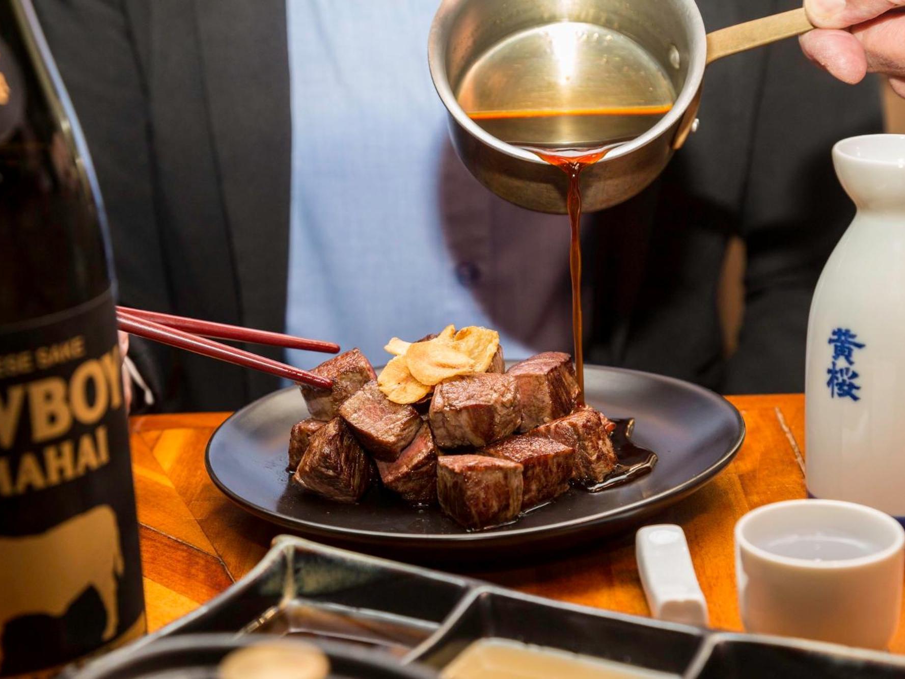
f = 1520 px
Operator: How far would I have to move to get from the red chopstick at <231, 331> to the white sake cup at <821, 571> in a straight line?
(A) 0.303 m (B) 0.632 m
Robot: (A) 0.303 m
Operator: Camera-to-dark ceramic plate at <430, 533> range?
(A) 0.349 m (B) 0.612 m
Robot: (B) 0.612 m
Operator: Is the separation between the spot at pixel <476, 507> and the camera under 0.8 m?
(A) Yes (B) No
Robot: (A) Yes
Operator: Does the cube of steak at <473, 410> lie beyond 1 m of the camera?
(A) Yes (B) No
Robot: (B) No
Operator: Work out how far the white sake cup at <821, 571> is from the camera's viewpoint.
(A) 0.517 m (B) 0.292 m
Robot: (A) 0.517 m
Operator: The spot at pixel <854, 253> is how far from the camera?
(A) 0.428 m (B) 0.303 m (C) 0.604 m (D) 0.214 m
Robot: (C) 0.604 m
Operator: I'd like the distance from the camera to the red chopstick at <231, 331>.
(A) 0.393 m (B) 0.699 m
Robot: (B) 0.699 m
